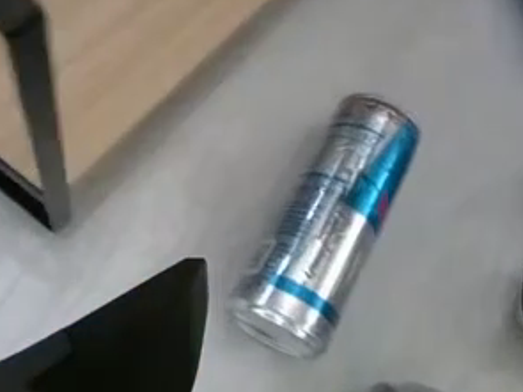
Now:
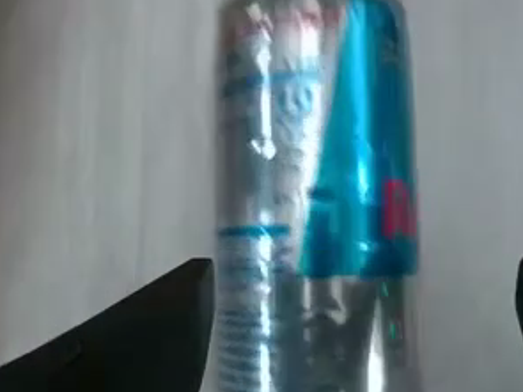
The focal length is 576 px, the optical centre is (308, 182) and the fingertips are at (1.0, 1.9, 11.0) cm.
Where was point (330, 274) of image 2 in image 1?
[353, 206]
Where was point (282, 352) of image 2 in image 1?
[316, 220]
